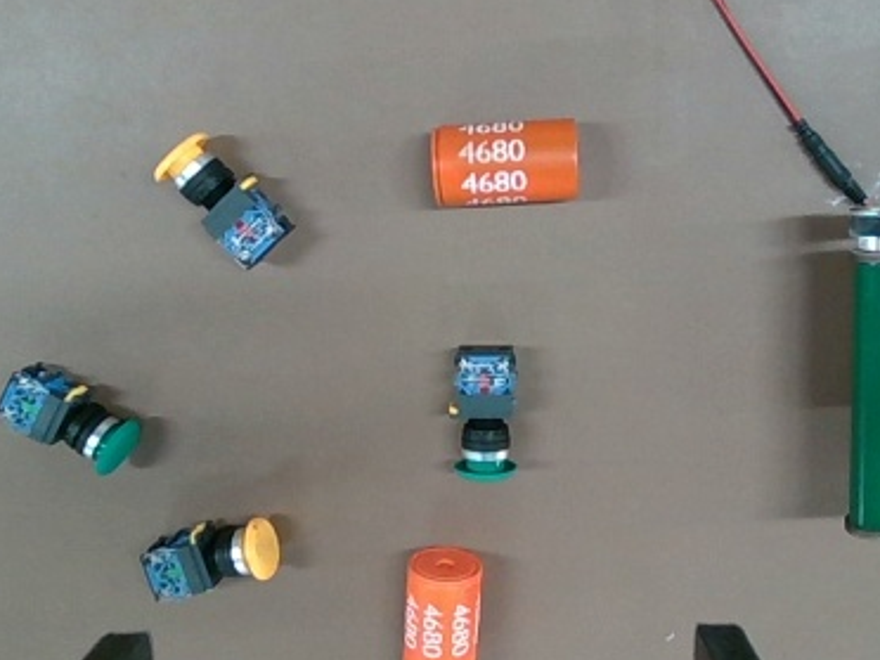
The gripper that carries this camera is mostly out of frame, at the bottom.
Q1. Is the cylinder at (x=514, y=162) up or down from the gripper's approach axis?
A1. Up.

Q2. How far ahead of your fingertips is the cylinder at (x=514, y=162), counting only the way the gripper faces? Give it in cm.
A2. Approximately 34.2 cm.

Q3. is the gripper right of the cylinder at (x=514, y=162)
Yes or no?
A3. no

